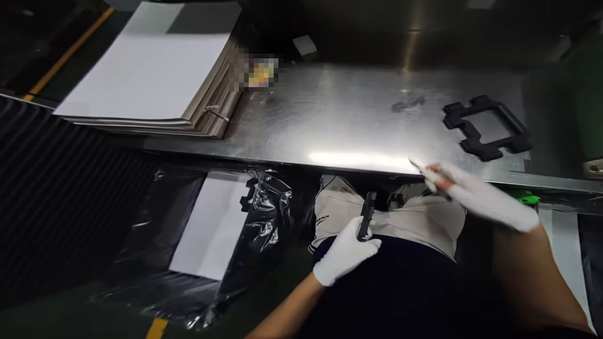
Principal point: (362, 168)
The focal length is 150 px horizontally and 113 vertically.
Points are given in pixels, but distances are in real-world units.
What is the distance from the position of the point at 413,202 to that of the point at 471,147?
26.1cm

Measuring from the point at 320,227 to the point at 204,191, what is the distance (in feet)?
1.819

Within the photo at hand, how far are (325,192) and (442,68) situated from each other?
60.9cm

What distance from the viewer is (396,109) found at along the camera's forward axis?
0.374 metres

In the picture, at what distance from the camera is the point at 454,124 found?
339 mm

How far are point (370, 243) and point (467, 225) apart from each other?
32.9cm

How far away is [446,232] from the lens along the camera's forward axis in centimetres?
41.1

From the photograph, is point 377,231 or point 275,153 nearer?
point 275,153

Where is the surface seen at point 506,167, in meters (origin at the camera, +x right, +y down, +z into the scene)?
(0.297, -0.003, 0.317)

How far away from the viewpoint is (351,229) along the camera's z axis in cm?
30.2

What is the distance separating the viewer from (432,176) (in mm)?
259

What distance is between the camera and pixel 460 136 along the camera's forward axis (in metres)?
0.349

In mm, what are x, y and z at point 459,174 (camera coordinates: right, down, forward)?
(147, 13, 235)

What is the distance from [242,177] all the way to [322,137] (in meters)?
0.493

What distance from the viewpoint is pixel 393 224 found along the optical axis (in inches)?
17.02

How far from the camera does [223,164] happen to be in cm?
51.2

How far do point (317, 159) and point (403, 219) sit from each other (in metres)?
0.324

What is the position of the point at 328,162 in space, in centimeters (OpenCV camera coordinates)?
(-7.8, -1.8, 34.6)

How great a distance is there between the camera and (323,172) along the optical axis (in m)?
0.647

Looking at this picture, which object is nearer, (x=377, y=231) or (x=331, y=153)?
(x=331, y=153)
